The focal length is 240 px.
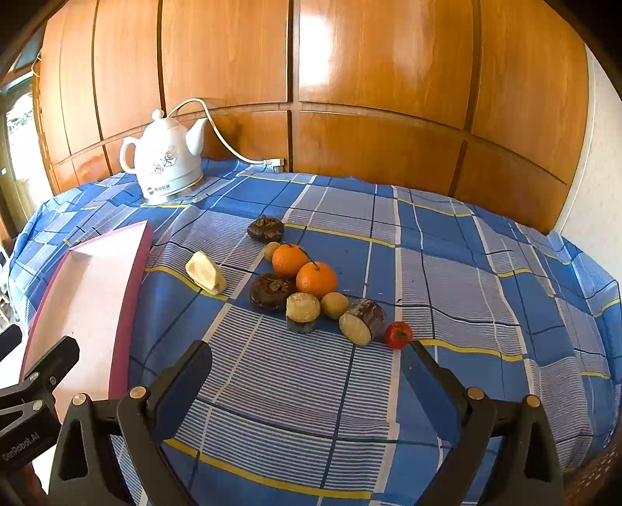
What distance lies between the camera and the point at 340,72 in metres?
0.359

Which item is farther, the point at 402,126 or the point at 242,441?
the point at 402,126

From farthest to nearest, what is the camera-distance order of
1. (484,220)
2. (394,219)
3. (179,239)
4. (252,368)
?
1. (484,220)
2. (394,219)
3. (179,239)
4. (252,368)

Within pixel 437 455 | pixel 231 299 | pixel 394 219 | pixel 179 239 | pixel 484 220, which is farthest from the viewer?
pixel 484 220

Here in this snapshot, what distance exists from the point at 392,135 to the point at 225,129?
39.9cm

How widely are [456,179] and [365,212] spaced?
279mm

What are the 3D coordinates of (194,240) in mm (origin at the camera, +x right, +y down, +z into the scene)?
(-156, -44, 309)

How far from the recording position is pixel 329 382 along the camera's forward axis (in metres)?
0.183

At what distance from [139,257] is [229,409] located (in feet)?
0.736

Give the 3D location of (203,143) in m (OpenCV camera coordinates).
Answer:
(-0.215, -0.269, 0.414)

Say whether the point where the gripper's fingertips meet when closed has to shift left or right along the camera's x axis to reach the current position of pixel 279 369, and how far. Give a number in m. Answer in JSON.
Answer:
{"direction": "left", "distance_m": 0.024}

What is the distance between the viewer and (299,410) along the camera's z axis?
163 mm

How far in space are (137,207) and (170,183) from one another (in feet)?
0.340

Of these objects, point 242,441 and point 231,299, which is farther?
point 231,299

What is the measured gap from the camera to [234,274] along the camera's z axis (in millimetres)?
273

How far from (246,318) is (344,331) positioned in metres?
0.096

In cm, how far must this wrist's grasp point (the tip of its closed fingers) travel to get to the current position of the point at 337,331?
10.0

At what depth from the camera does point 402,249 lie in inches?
12.47

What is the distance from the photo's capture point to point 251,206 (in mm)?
390

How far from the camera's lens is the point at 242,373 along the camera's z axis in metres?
0.184

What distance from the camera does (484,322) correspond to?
0.221 m

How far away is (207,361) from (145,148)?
1.557ft

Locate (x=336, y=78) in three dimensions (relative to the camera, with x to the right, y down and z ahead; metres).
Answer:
(0.063, -0.400, 0.370)

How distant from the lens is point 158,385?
0.216 ft

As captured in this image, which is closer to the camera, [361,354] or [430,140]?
[361,354]

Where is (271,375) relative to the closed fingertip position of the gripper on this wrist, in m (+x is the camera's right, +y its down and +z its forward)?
(-0.030, 0.050, 0.057)

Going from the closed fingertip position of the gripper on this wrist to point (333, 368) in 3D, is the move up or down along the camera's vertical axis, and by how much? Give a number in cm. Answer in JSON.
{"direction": "down", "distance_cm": 4.6}
